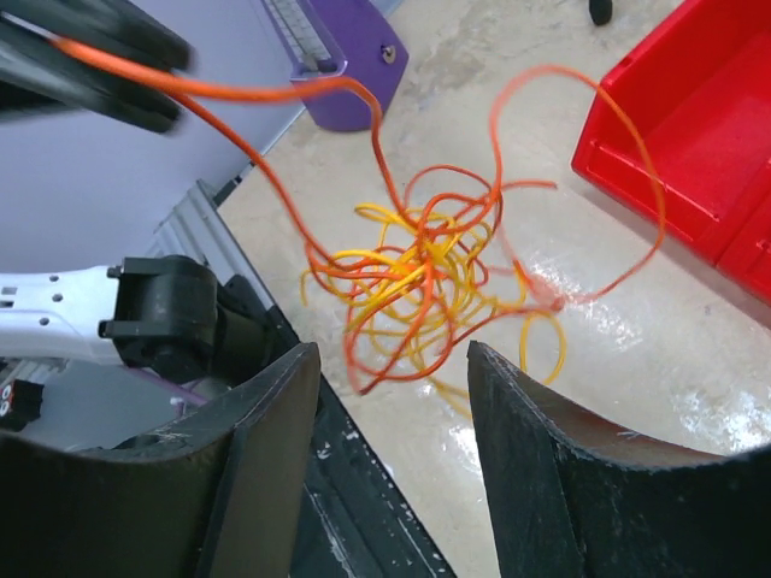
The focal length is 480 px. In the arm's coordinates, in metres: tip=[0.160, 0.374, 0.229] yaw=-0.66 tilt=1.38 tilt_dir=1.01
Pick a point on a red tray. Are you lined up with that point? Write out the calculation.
Red tray: pixel (692, 84)
Where the gripper would land if it went straight down: (552, 451)
Gap right in the picture ≈ 0.145 m
Gap up in the picture ≈ 0.239 m
Picture right, in the arm's axes = (cos(yaw), sin(yaw)) = (cos(-0.66), sin(-0.66)) = (0.790, -0.613)
Picture up, in the arm's axes = (-sin(yaw), cos(yaw)) = (0.613, 0.790)
Move = gap right · picture right + gap up · picture up = 0.145 · (0.790, -0.613) + 0.239 · (0.613, 0.790) = (0.261, 0.100) m
New position = tip + move = (0.160, 0.374) + (0.261, 0.100) = (0.421, 0.474) m
Distance to move = √(0.261² + 0.100²) = 0.280 m
Lined up (within 0.02 m)? 0.280 ≥ 0.02, so no
